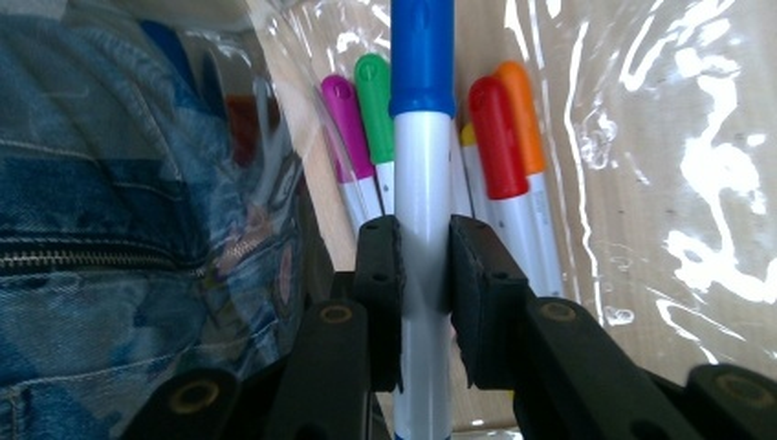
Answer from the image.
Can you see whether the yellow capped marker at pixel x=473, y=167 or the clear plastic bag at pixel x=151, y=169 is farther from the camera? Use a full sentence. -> When the yellow capped marker at pixel x=473, y=167 and the clear plastic bag at pixel x=151, y=169 are compared by camera distance, the farther is the clear plastic bag.
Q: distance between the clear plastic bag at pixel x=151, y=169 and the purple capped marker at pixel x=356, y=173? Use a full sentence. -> The purple capped marker at pixel x=356, y=173 lies at a distance from the clear plastic bag at pixel x=151, y=169 of about 0.137 metres.
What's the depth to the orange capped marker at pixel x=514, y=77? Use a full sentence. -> The distance from the camera to the orange capped marker at pixel x=514, y=77 is 0.159 metres.
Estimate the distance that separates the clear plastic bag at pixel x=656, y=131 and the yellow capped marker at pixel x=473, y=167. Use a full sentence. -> The clear plastic bag at pixel x=656, y=131 and the yellow capped marker at pixel x=473, y=167 sit about 0.079 metres from each other.
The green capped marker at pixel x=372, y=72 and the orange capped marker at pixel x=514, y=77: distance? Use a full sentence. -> Measured in 3D, the distance from the green capped marker at pixel x=372, y=72 to the orange capped marker at pixel x=514, y=77 is 0.058 metres.
